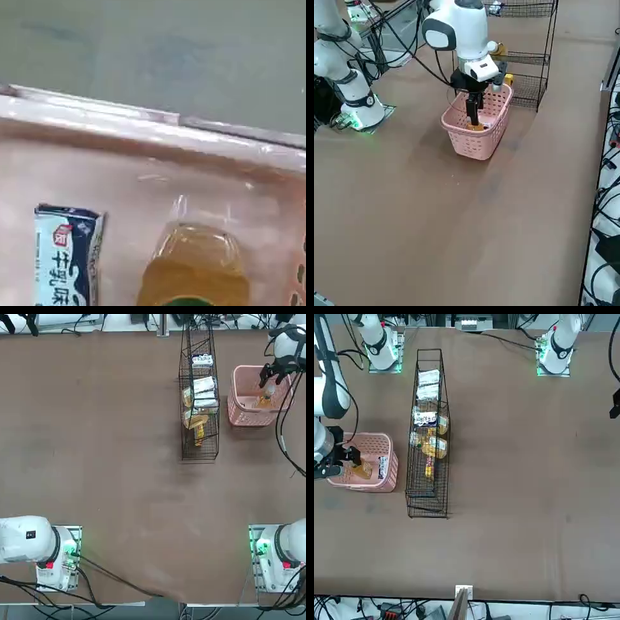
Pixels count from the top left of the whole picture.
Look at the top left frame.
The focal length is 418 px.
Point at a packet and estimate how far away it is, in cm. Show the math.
Position in the image: (65, 275)
Edges: (36, 265), (97, 267)
Size in the image = sqrt((97 - 36)**2 + (267 - 265)**2) = 61 px
True size ~ 4.2 cm
Depth = focal length * true size / size in the image = 418 * 4.2 / 61 = 28.8 cm
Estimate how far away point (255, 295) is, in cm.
31.5
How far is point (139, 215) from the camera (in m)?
0.305
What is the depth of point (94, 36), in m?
0.289
